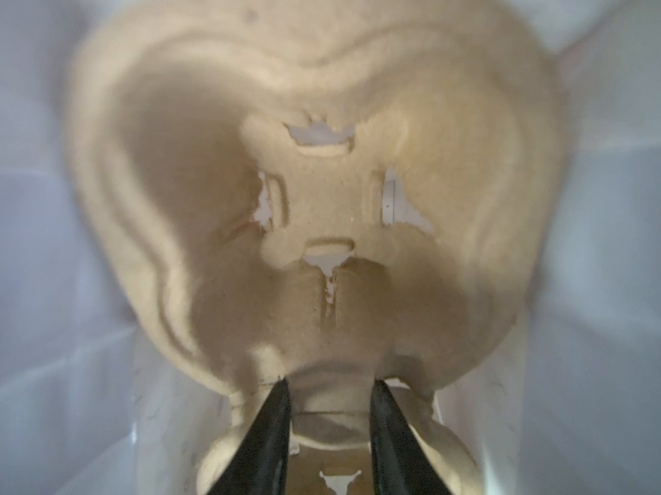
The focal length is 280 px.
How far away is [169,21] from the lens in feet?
0.148

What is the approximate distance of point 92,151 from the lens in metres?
0.052

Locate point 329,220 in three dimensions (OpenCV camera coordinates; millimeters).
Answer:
(0, -10, 102)

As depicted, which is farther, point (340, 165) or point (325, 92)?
point (340, 165)

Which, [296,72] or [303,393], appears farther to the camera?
[303,393]

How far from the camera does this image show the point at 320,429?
94 millimetres

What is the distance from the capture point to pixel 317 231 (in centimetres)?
10.4

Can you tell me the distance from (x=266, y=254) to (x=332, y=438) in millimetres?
64

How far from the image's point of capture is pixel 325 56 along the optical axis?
47 mm

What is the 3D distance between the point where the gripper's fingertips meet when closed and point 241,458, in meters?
0.038

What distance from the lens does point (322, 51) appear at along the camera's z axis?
0.047 m

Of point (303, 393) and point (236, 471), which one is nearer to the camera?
point (236, 471)

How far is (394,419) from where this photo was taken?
7.6cm

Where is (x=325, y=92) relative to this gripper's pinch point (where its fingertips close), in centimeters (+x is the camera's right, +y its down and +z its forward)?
(0.0, -7.5, -4.6)

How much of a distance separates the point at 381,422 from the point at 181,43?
0.301 ft

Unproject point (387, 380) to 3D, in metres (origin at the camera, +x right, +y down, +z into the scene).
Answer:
(0.020, 0.044, 0.100)

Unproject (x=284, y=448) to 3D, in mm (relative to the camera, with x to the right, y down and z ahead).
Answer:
(-14, 58, 87)

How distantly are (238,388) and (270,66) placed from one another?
0.089 meters

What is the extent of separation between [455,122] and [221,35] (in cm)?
5.0

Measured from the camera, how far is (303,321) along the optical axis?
0.332 feet

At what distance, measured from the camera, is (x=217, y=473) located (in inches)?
3.48
